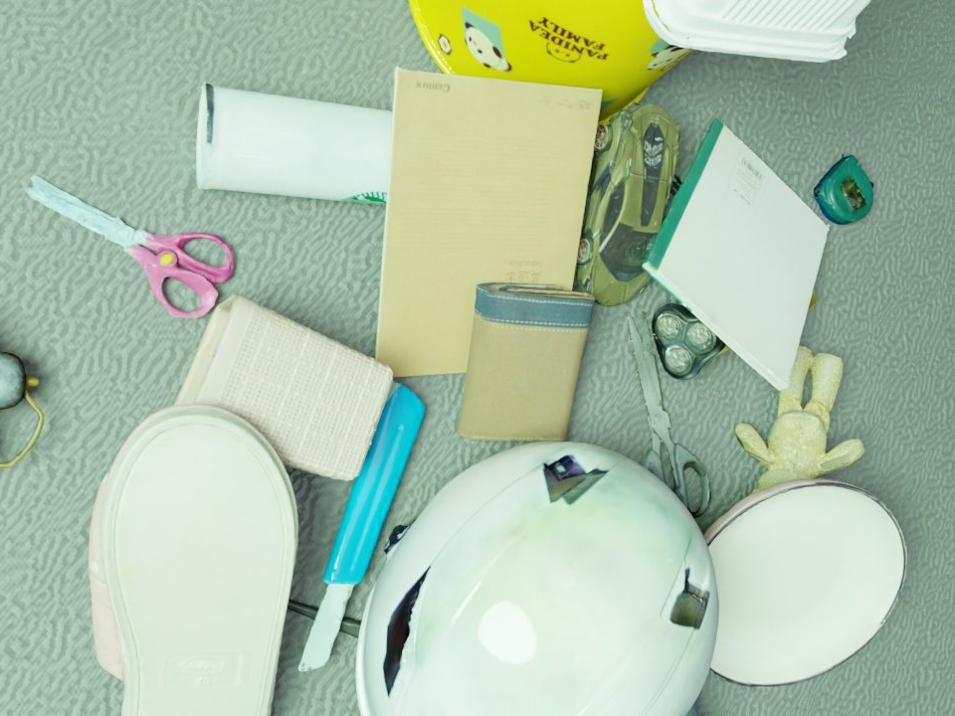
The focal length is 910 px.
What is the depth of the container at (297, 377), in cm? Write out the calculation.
Edges: (197, 349), (374, 435)
Real span parallel to the image plane ~ 12.6 cm
Span in pixels = sqrt((374 - 197)**2 + (435 - 349)**2) = 197 px
Distance from the camera = focal length * real span / span in pixels = 910 * 12.6 / 197 = 58.2 cm
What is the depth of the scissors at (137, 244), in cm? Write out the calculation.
Edges: (27, 193), (234, 262)
Real span parallel to the image plane ~ 14.0 cm
Span in pixels = sqrt((234 - 27)**2 + (262 - 193)**2) = 218 px
Distance from the camera = focal length * real span / span in pixels = 910 * 14.0 / 218 = 58.4 cm
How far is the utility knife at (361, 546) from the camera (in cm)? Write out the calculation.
Edges: (409, 388), (303, 672)
Real span parallel to the image plane ~ 20.8 cm
Span in pixels = sqrt((409 - 303)**2 + (672 - 388)**2) = 303 px
Distance from the camera = focal length * real span / span in pixels = 910 * 20.8 / 303 = 62.5 cm
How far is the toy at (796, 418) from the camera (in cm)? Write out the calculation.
Edges: (800, 346), (831, 472)
Real span parallel to the image plane ~ 11.0 cm
Span in pixels = sqrt((831 - 800)**2 + (472 - 346)**2) = 130 px
Distance from the camera = focal length * real span / span in pixels = 910 * 11.0 / 130 = 77.0 cm
